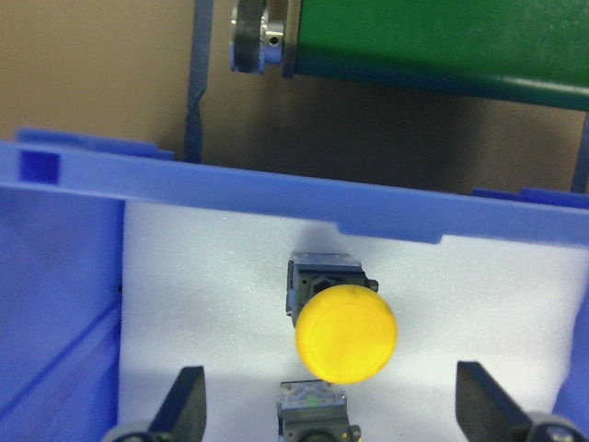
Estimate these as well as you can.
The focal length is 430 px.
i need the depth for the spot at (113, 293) Approximately 0.23m.
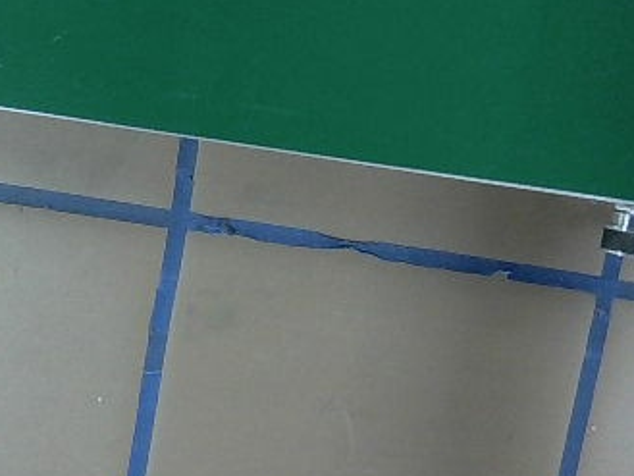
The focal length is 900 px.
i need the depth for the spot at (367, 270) Approximately 0.49m.
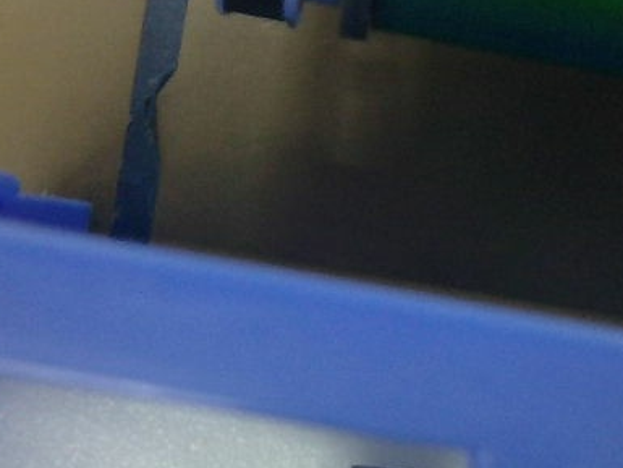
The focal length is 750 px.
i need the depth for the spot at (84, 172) Approximately 0.20m.
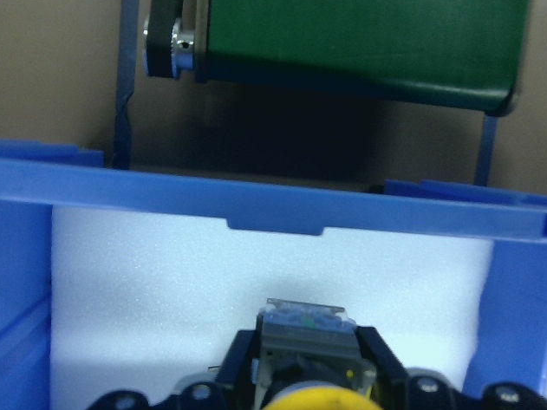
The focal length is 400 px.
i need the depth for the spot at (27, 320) Approximately 0.21m.
